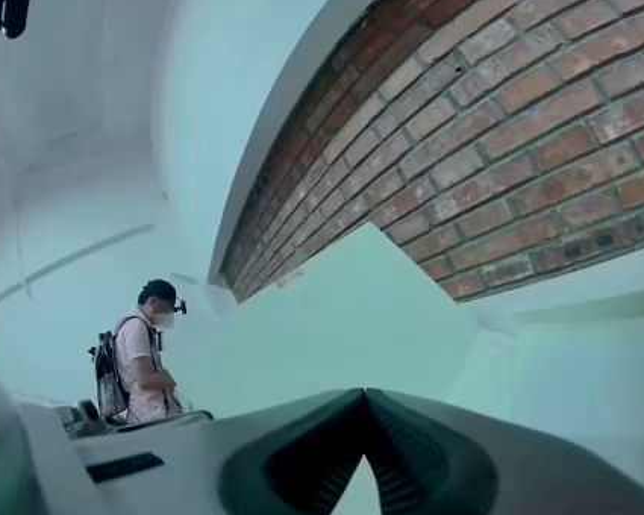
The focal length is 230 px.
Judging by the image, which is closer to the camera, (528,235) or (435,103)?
(528,235)

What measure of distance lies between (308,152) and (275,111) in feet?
0.50

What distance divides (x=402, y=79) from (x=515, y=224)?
0.38m

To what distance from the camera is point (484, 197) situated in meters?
0.37

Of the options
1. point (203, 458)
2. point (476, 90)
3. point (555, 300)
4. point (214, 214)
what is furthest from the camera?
point (214, 214)

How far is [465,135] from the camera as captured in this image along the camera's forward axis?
0.36m

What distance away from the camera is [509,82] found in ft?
0.86

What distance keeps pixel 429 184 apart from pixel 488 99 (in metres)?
0.20

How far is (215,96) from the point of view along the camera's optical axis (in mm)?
737

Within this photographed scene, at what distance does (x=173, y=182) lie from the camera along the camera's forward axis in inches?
63.84

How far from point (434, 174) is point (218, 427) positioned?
0.51 metres

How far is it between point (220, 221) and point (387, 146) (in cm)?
84.6

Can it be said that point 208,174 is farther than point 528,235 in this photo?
Yes

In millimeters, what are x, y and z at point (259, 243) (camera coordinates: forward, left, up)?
(1149, 307, 72)

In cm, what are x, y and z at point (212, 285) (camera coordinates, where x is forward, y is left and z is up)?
(189.4, 92.0, -22.1)

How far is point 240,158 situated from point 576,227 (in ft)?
2.91

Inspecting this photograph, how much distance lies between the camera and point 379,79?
17.58 inches

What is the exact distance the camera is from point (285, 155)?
77.6 centimetres

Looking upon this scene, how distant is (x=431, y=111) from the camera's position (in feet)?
1.28

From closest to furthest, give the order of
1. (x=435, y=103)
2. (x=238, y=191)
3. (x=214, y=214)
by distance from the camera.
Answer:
(x=435, y=103) < (x=238, y=191) < (x=214, y=214)

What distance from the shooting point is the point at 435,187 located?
43.7 cm

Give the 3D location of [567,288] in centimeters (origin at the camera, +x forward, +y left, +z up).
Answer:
(23.9, -39.1, -4.2)
